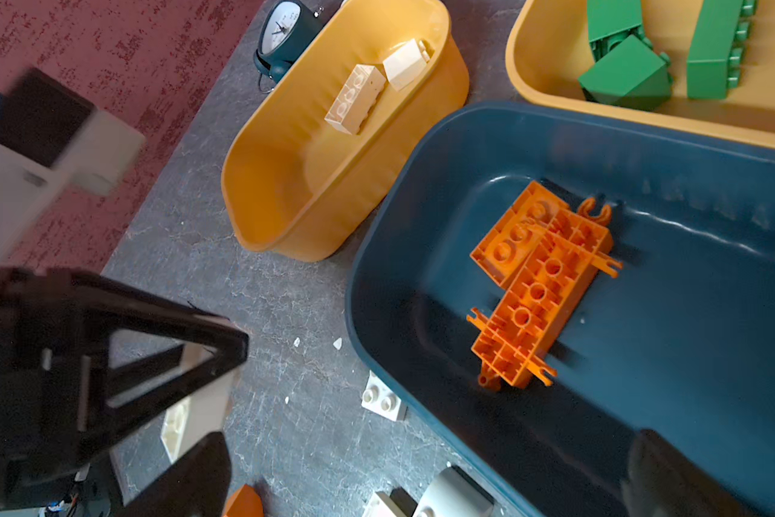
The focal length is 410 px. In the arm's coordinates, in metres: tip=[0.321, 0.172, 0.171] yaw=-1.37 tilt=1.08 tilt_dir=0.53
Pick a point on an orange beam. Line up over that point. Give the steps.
Orange beam: at (540, 287)
Spot straight below the gripper: (576, 474)
Error right in the picture ~ 0.000 m
Error up in the picture ~ 0.088 m
Picture right, in the arm's axes = (cos(yaw), sin(yaw)) = (cos(-1.37), sin(-1.37)) = (0.199, -0.980)
Picture up, in the arm's axes = (-sin(yaw), cos(yaw)) = (0.980, 0.199)
Move = error right * picture right + error up * picture up = 0.000 * (0.199, -0.980) + 0.088 * (0.980, 0.199) = (0.086, 0.018) m
Goal = tip + move = (0.321, 0.172) + (0.086, 0.018) = (0.407, 0.190) m
Distance to move = sqrt(0.086**2 + 0.018**2) = 0.088 m
Lined up before the move (within 0.02 m)? 0.088 >= 0.02, so no
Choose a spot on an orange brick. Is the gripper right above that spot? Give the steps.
Orange brick: at (515, 237)
Spot straight below the gripper: (576, 474)
Error right in the picture ~ -0.014 m
Error up in the picture ~ 0.126 m
Picture right, in the arm's axes = (cos(yaw), sin(yaw)) = (cos(-1.37), sin(-1.37)) = (0.199, -0.980)
Picture up, in the arm's axes = (-sin(yaw), cos(yaw)) = (0.980, 0.199)
Move = error right * picture right + error up * picture up = -0.014 * (0.199, -0.980) + 0.126 * (0.980, 0.199) = (0.121, 0.039) m
Goal = tip + move = (0.321, 0.172) + (0.121, 0.039) = (0.442, 0.211) m
Distance to move = sqrt(0.121**2 + 0.039**2) = 0.127 m
Lined up (within 0.02 m)? 0.127 >= 0.02, so no
